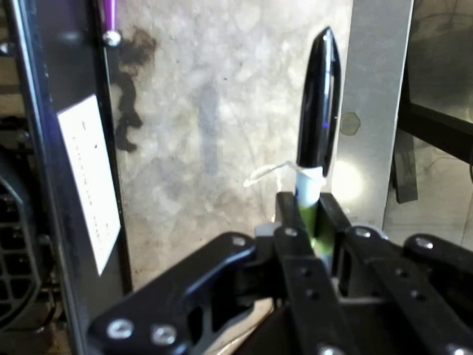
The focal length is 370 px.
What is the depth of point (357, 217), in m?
0.309
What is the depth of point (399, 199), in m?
1.262
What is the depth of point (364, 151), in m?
0.288
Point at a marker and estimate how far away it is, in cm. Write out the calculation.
Location: (322, 86)
Edge pixels: (299, 130), (334, 135)
Apparent size = √((334 − 299)² + (135 − 130)²) = 35 px
Physical size ≈ 1.5 cm
Distance from the camera = focal length × physical size / apparent size = 370 × 1.5 / 35 = 15.9 cm
